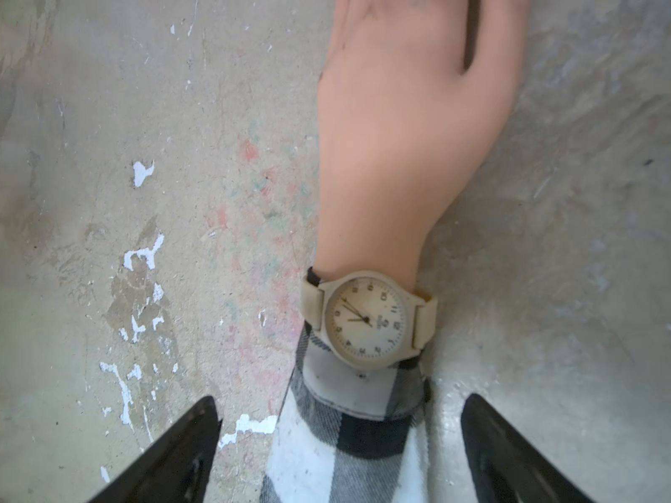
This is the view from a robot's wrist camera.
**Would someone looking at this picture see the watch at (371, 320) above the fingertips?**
yes

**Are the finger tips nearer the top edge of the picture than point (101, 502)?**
yes

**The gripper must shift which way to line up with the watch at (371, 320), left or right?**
right

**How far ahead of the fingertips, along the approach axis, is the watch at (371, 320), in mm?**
17 mm

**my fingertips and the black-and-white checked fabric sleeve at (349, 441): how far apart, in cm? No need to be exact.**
2 cm

